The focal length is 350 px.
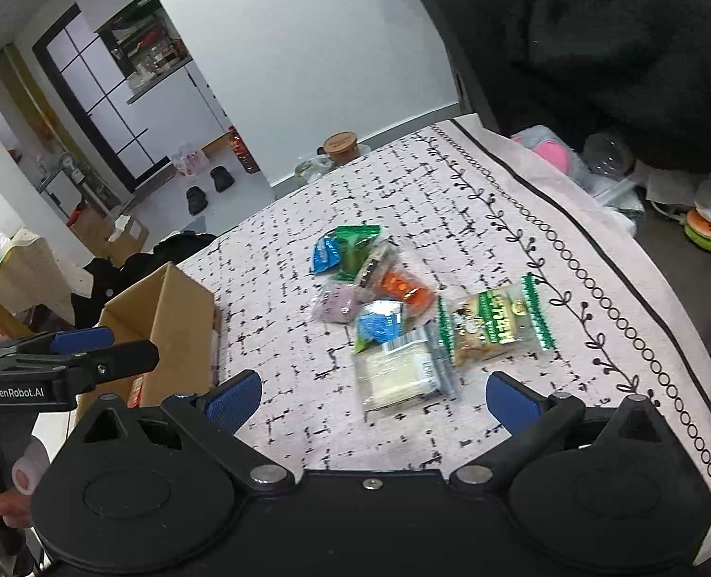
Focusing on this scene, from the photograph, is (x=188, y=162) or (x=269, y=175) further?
(x=188, y=162)

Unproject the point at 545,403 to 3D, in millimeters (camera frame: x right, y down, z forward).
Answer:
(53, 33, 85)

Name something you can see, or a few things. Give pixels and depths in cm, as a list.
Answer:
- white cake (401, 374): 25.8 cm
- green-striped biscuit pack (492, 325): 23.8 cm

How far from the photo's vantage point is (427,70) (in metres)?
1.247

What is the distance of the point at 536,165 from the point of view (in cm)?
31.4

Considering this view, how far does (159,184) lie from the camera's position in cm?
254.7

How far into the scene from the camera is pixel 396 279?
0.307m

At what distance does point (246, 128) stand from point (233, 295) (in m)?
1.089

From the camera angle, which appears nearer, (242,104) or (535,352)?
(535,352)

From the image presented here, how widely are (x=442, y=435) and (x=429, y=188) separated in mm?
279

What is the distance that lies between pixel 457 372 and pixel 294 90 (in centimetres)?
130.4

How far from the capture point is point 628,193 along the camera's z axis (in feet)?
0.952

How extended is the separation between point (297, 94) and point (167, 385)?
4.140 ft

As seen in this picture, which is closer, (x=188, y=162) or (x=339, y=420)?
(x=339, y=420)

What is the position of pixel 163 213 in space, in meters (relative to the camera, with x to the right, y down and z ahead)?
(-1.276, -0.492, 2.050)

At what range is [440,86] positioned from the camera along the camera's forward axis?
4.286 ft

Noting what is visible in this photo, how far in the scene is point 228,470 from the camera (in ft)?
0.187

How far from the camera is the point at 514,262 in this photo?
0.288 metres
